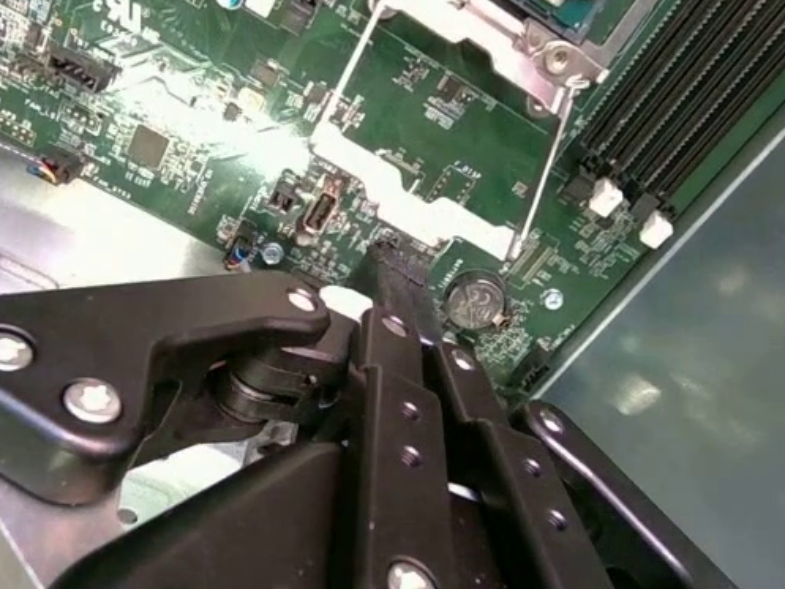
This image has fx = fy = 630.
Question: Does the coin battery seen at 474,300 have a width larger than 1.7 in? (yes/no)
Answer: No.

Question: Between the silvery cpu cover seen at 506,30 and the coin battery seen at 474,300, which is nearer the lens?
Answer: silvery cpu cover

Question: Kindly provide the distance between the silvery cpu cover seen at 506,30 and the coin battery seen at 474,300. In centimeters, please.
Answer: 8.7

